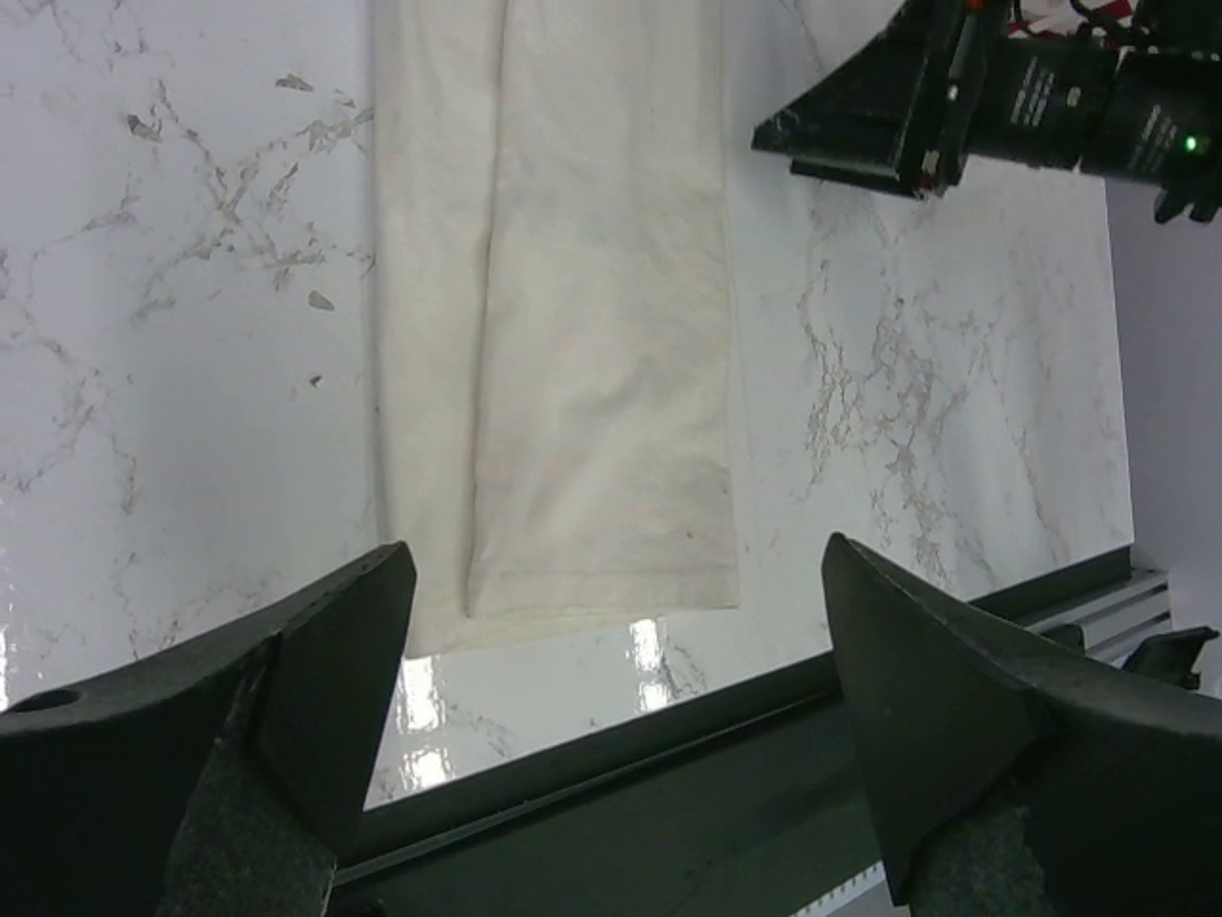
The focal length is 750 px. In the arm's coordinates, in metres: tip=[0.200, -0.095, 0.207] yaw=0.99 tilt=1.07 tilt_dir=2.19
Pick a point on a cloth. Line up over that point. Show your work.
Cloth: pixel (554, 277)
Where the gripper would land: (357, 538)
Error right in the image ≈ 0.093 m
Error up in the image ≈ 0.128 m
Image right, in the arm's axes = (cos(yaw), sin(yaw)) = (cos(0.99), sin(0.99)) = (0.549, 0.836)
Image up, in the arm's axes = (-sin(yaw), cos(yaw)) = (-0.836, 0.549)
Move = error right × image right + error up × image up = 0.093 × (0.549, 0.836) + 0.128 × (-0.836, 0.549) = (-0.056, 0.148) m
Target = tip + move = (0.200, -0.095) + (-0.056, 0.148) = (0.144, 0.053) m
Distance to move = √((-0.056)² + 0.148²) = 0.158 m
Lined up already (within 0.02 m)? 0.158 ≥ 0.02, so no
